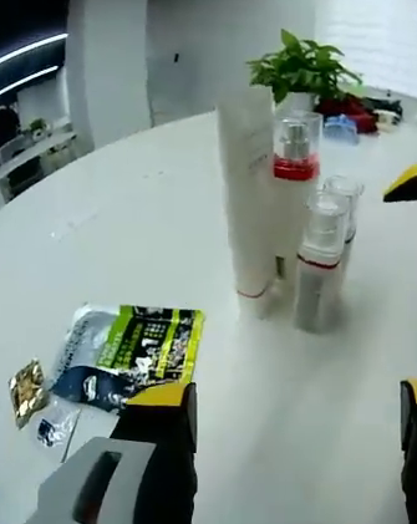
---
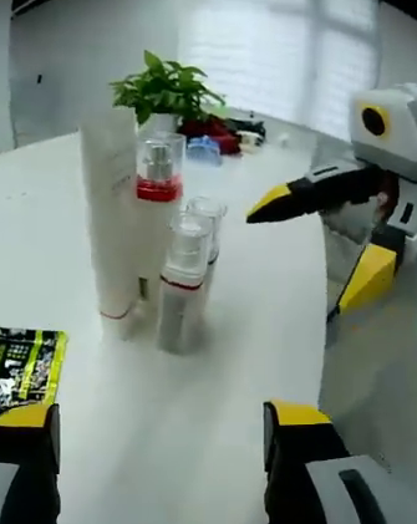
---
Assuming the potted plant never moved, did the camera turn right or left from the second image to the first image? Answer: left
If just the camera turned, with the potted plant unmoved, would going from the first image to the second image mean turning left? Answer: no
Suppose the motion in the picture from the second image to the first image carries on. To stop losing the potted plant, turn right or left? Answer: right
